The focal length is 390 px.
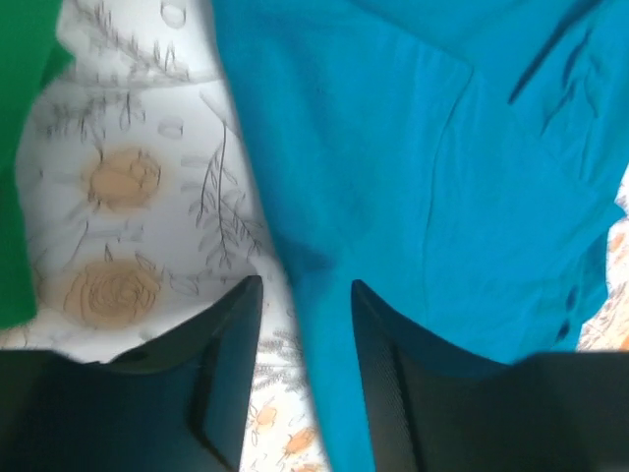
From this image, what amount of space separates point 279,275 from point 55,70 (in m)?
0.099

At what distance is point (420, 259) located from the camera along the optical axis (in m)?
0.184

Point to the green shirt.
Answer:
(8, 226)

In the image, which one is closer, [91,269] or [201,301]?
[91,269]

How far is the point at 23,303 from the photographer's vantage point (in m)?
0.108

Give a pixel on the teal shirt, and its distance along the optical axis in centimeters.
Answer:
[413, 147], 15.3 centimeters

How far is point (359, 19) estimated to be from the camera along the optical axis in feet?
0.405

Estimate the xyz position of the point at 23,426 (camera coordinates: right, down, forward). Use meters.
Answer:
(-0.022, 0.014, 0.029)

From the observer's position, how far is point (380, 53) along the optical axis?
0.132 meters

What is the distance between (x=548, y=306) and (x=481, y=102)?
177 mm

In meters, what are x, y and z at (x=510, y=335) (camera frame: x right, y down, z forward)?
(0.139, 0.066, 0.261)

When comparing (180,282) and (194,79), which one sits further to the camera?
(180,282)

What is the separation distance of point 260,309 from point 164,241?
3.9 centimetres

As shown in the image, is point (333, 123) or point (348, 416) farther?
point (348, 416)

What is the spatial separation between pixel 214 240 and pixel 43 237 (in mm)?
51

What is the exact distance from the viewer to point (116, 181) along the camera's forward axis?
4.42 inches

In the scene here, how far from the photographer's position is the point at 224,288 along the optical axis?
0.147m

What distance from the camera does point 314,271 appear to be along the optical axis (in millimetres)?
156

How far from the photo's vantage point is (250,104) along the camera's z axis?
0.389 ft
